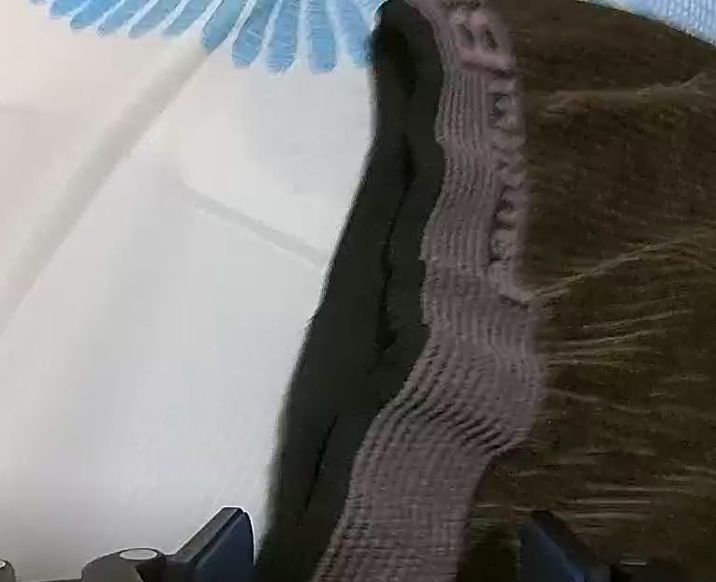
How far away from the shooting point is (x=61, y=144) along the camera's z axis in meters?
0.245

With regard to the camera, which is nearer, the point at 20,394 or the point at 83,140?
the point at 20,394

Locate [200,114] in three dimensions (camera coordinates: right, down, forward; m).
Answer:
(-0.061, -0.069, 0.263)

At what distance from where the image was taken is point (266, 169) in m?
0.259

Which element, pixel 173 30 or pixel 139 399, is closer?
pixel 139 399

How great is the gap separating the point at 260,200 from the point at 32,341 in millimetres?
95

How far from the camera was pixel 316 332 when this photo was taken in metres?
0.223

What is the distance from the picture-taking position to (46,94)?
25.3cm

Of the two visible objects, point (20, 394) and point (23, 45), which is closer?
point (20, 394)

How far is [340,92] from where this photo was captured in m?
0.281

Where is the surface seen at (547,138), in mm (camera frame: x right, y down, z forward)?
(70, -58, 253)

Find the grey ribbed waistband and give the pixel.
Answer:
(466, 329)

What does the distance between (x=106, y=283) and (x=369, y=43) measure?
0.150 metres

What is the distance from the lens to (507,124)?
9.84 inches

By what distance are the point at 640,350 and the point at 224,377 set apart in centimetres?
13.8

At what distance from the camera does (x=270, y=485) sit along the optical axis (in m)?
0.212

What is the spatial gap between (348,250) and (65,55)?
0.148 meters

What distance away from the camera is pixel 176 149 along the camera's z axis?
0.255 m
